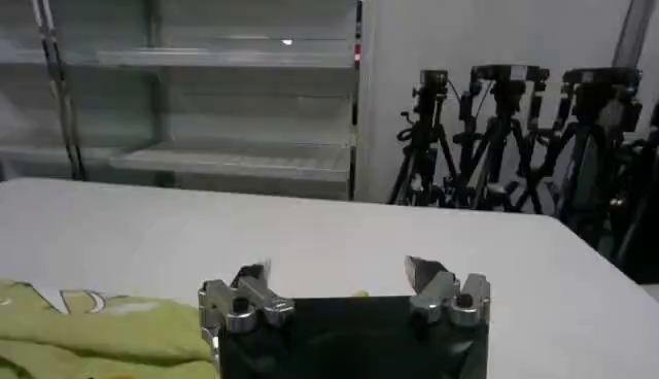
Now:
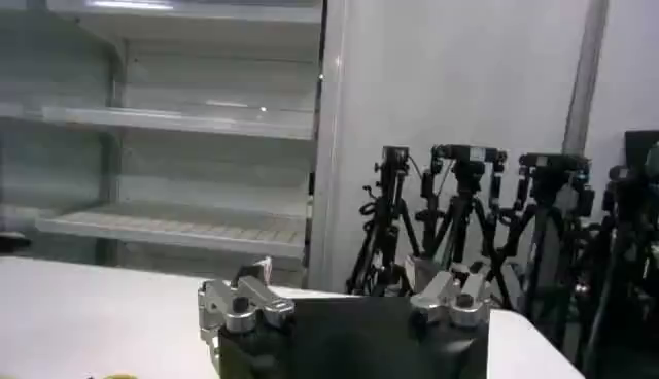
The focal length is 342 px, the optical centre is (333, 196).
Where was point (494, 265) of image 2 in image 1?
[529, 185]
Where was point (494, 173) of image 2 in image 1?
[535, 92]
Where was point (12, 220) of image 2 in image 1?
[90, 160]
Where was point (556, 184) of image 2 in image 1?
[601, 101]
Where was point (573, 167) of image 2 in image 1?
[621, 81]
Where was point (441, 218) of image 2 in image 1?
[478, 140]
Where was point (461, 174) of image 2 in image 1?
[501, 95]
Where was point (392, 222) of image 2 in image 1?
[431, 145]
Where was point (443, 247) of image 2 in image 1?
[479, 169]
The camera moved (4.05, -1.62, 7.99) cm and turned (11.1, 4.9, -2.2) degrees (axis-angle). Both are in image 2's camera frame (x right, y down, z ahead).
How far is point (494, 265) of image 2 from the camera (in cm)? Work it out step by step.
Match in image 1: (529, 185)
Lens distortion: small
Corrected for the turn = (529, 185) rotated by (-11.1, -4.9, 2.2) degrees = (493, 258)
Shift in y = 258 − 265 = -7 px, too small to triangulate
Depth ≈ 121.5 cm
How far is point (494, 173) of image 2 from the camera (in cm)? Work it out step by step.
Match in image 1: (535, 92)
Lens distortion: small
Corrected for the turn = (535, 92) rotated by (-11.1, -4.9, 2.2) degrees = (493, 171)
Shift in y = 171 − 173 = -2 px, too small to triangulate
Depth ≈ 122.4 cm
